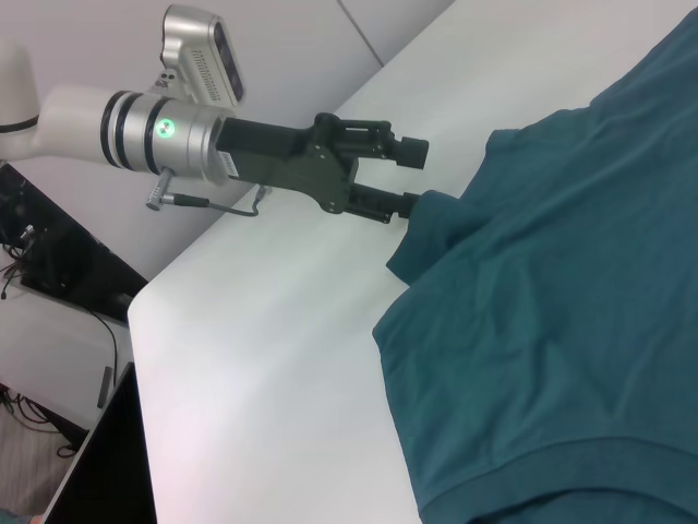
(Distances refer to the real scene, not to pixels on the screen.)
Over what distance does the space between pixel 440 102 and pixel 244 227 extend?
25.1 cm

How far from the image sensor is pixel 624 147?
1.407 ft

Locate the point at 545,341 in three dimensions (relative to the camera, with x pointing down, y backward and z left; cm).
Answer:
(4.2, -36.7, -10.5)

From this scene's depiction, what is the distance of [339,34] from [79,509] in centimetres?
59.9

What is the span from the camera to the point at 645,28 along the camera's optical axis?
1.678 feet

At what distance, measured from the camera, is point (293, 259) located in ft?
2.006

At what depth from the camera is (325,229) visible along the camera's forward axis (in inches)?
24.08

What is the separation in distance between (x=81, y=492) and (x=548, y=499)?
0.521 metres

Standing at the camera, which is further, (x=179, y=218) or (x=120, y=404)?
(x=179, y=218)

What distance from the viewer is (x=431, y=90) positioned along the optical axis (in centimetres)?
67.1

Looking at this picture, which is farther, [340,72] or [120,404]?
[340,72]

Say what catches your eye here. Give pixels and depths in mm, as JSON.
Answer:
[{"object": "dark screen", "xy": [98, 471], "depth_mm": 677}]

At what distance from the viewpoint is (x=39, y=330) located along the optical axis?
5.157 feet

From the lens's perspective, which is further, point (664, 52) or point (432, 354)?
point (664, 52)

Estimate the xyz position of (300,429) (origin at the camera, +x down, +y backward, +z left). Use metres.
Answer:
(0.111, -0.446, 0.037)

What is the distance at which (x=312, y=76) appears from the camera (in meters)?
0.813

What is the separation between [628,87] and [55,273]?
138.4 cm

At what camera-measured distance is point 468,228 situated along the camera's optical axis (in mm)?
466
